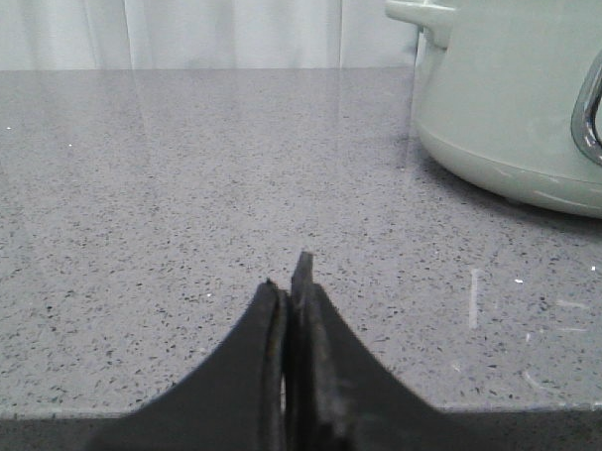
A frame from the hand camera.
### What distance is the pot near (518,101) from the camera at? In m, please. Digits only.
0.281

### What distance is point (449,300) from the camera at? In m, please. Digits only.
0.240

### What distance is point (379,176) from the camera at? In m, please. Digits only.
0.374

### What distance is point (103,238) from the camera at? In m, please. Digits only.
0.299

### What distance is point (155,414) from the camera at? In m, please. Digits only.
0.063

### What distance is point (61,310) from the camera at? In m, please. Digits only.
0.238

